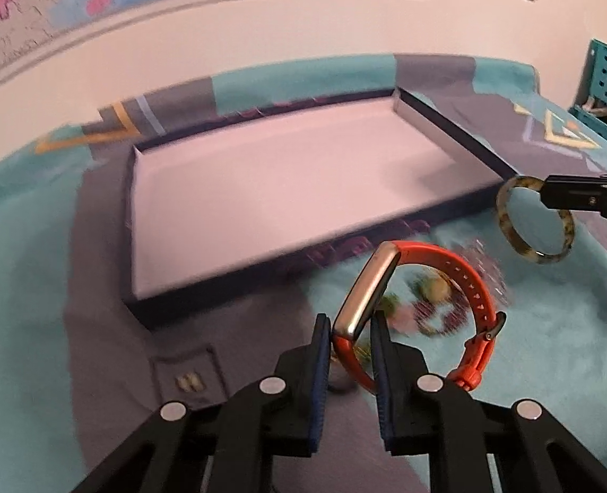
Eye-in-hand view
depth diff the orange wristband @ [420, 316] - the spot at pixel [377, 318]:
0.06 m
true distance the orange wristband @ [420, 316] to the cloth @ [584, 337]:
0.12 m
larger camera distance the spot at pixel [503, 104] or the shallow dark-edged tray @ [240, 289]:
the spot at pixel [503, 104]
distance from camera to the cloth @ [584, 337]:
0.15 m
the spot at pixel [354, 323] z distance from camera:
0.11 m
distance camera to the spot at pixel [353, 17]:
0.35 m
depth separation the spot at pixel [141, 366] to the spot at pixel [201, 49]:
0.15 m
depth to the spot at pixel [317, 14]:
0.33 m
